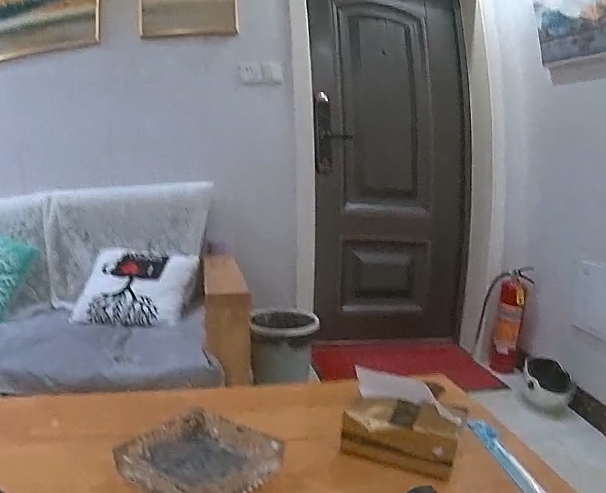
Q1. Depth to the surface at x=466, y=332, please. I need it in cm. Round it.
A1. 240 cm.

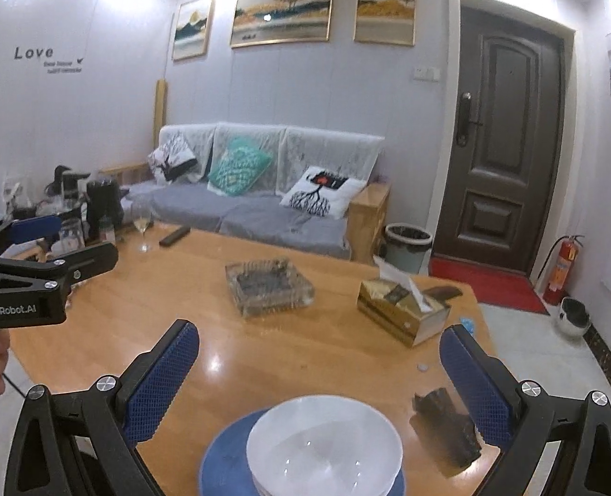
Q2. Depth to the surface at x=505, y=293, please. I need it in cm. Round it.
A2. 162 cm.

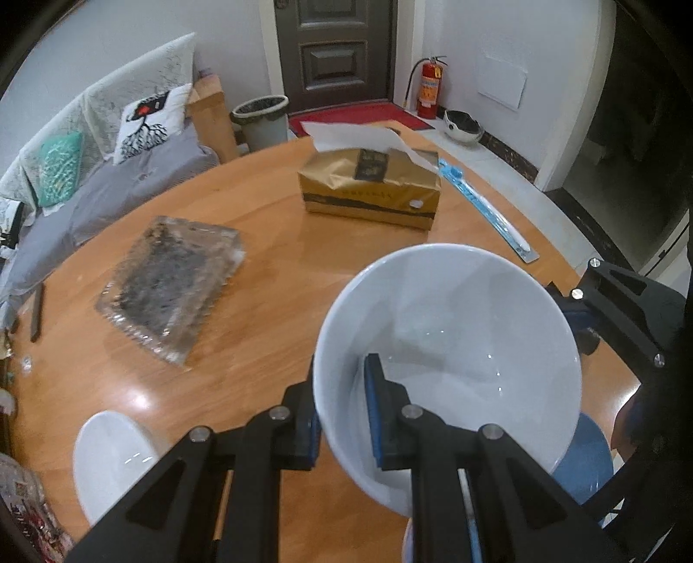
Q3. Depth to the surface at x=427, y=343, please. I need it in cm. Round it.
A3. 15 cm.

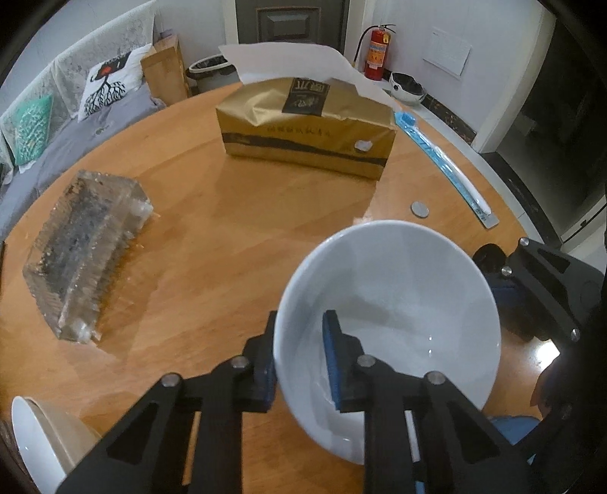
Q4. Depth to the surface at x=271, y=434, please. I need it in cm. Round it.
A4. 12 cm.

